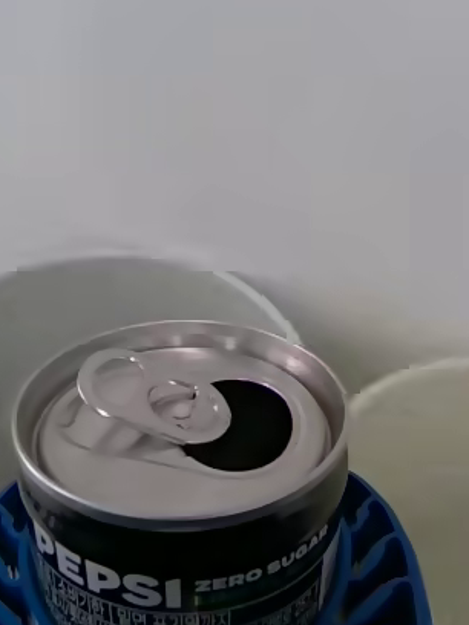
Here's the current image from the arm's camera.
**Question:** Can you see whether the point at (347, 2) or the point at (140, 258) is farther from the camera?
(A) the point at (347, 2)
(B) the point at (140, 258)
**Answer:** B

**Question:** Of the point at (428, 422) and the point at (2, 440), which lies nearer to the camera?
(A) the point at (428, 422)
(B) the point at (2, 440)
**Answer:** A

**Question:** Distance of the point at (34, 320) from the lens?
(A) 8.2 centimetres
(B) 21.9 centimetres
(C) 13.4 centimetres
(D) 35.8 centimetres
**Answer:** D

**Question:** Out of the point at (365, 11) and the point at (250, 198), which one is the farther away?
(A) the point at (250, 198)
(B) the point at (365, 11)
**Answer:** A

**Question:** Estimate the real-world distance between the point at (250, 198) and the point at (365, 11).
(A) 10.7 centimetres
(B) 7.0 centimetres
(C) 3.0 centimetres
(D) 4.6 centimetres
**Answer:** A

